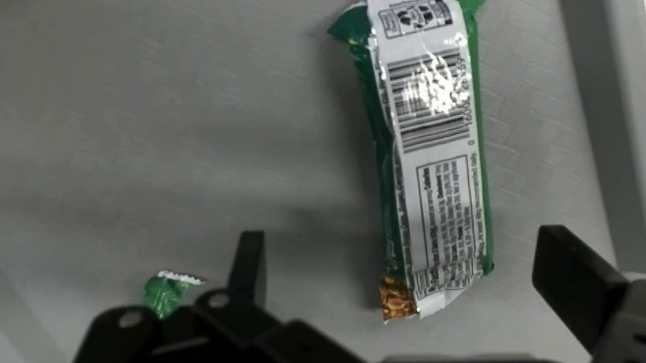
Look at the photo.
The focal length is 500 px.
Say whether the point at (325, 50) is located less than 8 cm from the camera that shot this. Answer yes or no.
No.
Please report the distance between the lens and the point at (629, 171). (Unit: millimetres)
About 199 mm.
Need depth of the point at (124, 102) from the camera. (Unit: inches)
About 8.0 in.
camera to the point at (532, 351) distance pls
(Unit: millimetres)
About 246 mm.
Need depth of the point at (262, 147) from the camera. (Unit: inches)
About 8.2 in.
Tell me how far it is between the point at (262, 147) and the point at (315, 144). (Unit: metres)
About 0.022 m.
